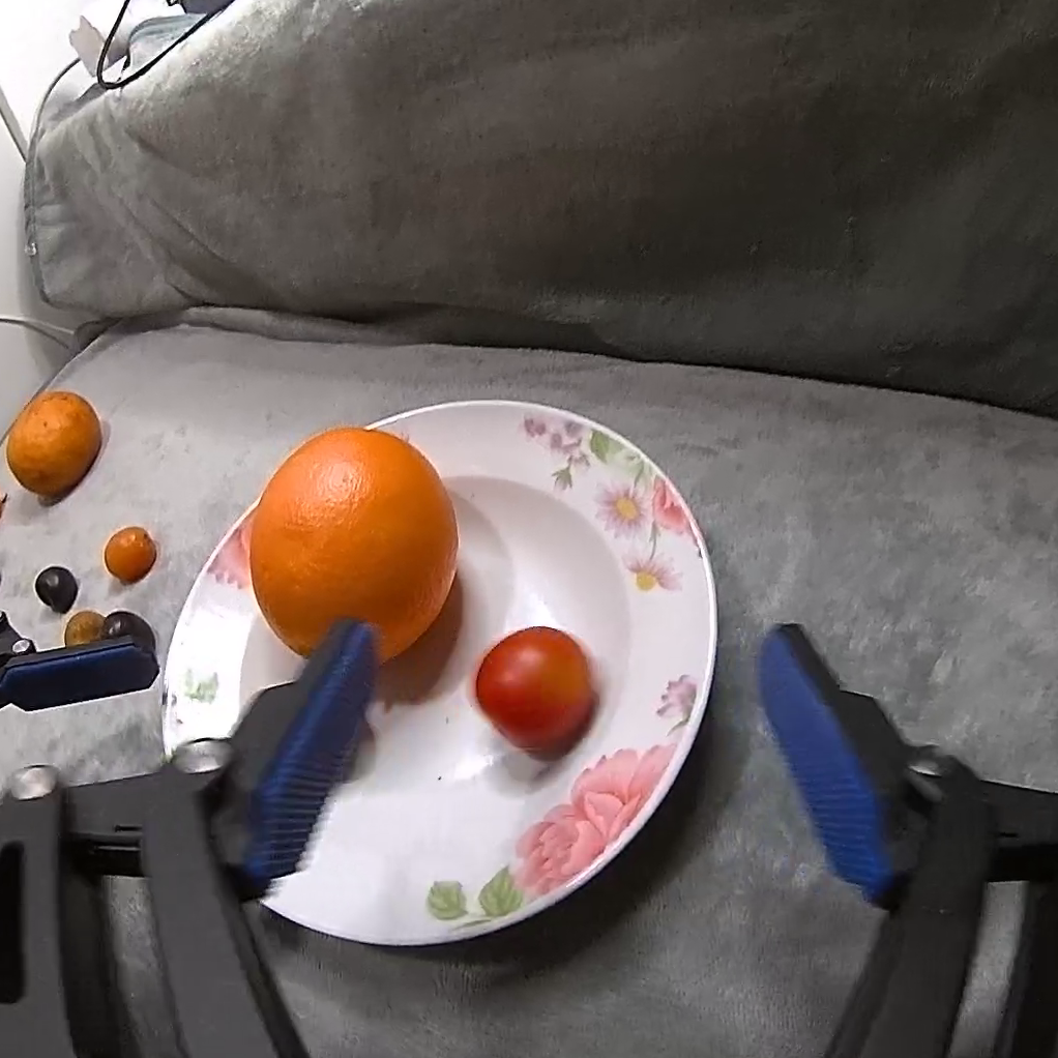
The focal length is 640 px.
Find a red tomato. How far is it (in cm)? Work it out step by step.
Pixel: (532, 677)
Opposite edges: (480, 706), (590, 674)
Apparent span = √((590 − 480)² + (706 − 674)²) = 115 px
Real span ≈ 3.0 cm
Distance = focal length × real span ÷ apparent span = 640 × 3.0 ÷ 115 = 16.7 cm
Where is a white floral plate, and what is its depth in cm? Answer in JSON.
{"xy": [451, 835], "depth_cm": 14.6}
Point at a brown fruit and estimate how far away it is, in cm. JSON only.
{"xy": [129, 555], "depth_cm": 24.9}
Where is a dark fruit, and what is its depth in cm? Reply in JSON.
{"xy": [54, 584], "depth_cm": 24.9}
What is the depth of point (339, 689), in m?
0.094
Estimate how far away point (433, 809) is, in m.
0.158
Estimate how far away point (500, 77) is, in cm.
19.1
